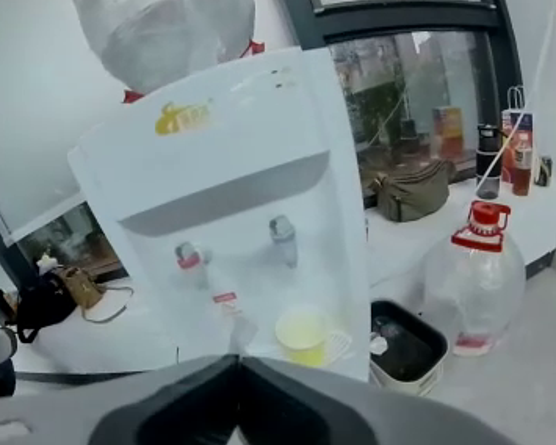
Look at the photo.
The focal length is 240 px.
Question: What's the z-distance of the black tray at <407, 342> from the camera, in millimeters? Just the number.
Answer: 612

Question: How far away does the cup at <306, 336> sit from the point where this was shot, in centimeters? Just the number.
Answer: 31.8

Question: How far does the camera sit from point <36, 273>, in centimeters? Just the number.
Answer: 85.4

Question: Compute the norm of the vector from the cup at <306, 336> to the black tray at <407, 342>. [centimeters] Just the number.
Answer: 48.3

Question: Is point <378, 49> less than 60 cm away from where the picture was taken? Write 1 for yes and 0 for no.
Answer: 0

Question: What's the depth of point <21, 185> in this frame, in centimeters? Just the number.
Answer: 73.5

